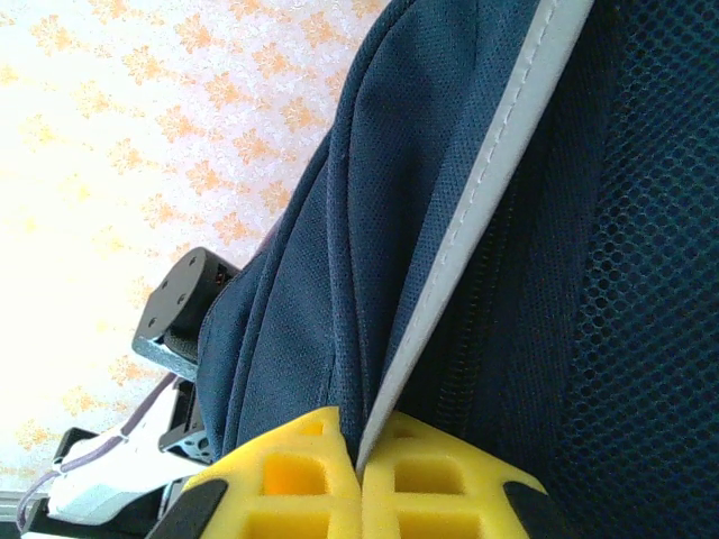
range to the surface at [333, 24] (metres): 0.724
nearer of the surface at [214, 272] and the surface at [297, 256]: surface at [297, 256]
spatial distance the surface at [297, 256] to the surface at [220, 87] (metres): 0.682
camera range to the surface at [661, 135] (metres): 0.090
